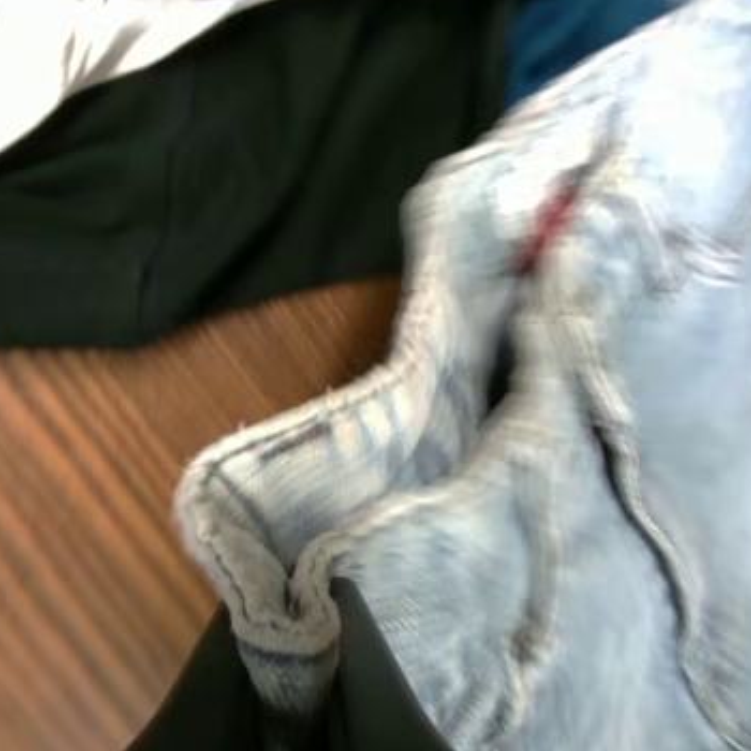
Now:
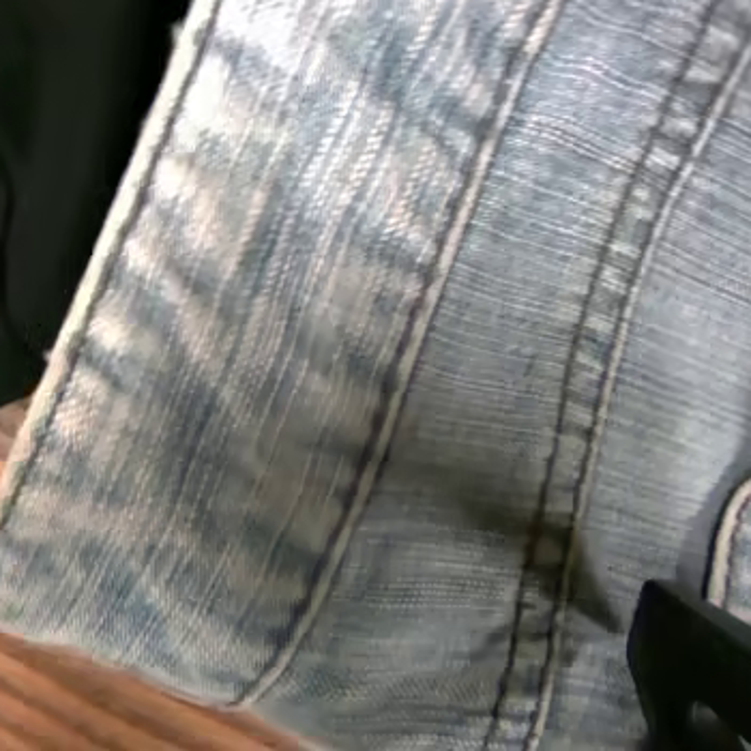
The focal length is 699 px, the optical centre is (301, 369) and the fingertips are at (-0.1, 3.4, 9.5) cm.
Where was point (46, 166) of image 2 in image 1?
[194, 236]
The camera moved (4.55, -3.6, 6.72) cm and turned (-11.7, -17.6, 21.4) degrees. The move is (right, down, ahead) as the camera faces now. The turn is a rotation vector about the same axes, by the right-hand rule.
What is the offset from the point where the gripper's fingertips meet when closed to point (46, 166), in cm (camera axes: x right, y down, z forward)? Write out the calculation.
In image 1: (194, 236)
Lens distortion: small
With the camera's turn undone = (194, 236) rotated by (11.7, 17.6, -21.4) degrees = (335, 96)
Disparity in x = 335 - 46 = 289 px
Pixels from centre = 335 - 301 = 34 px
Depth = (focal length × move right - pixels from centre × move ahead) / disparity = (699 × 4.55 - 34 × 6.72) / 289 = (3180.45 - 228.48) / 289 = 2951.97 / 289 = 10.2 cm
Right of the camera = (x - centre x) × depth / focal length = (46 - 301) × 10.2 / 699 = -3.7 cm
Down from the camera = (y - centre y) × depth / focal length = (166 - 369) × 10.2 / 699 = -3.0 cm
Offset = (right, down, depth) - fingertips = (-3.7, -3.0, 10.2) - (-0.1, 3.4, 9.5) = (-3.6, -6.4, 0.7) cm
Between the fingers? no
